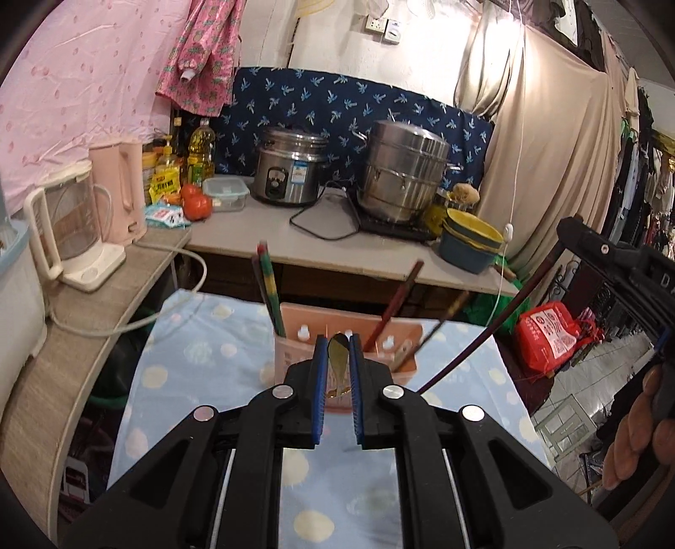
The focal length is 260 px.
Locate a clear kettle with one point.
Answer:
(70, 216)

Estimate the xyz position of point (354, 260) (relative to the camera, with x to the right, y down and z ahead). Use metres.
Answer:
(0.043, -0.036, 0.682)

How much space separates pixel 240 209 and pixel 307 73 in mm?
637

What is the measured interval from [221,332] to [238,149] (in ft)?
3.03

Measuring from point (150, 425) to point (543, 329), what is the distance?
128.9 cm

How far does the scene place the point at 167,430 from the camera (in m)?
0.25

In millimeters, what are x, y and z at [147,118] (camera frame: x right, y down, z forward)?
(-717, -586, 645)

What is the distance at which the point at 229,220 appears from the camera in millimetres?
718

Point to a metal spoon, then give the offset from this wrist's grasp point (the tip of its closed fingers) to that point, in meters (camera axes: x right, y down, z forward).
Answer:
(338,359), offset (0.001, 0.009, -0.002)

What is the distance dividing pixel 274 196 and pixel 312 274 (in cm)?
30.4

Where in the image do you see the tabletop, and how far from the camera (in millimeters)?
(190, 363), 356 millimeters

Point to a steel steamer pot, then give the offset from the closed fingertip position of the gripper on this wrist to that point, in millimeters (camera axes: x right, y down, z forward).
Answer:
(403, 171), offset (201, -348, 603)

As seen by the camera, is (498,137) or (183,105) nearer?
(183,105)

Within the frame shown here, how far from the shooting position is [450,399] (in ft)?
1.31

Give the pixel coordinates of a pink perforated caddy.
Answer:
[295, 355]

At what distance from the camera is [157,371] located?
0.32m

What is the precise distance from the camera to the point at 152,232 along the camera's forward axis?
0.53m

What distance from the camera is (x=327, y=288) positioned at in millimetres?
809

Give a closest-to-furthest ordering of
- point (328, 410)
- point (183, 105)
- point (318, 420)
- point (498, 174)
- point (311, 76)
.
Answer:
point (318, 420) → point (328, 410) → point (183, 105) → point (311, 76) → point (498, 174)

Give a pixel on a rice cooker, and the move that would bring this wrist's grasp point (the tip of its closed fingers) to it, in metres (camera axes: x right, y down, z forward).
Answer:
(289, 167), offset (-0.157, -0.381, 0.655)

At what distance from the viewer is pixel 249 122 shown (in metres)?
0.94

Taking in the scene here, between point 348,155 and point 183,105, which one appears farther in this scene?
point 348,155

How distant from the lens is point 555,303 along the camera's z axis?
97.6cm
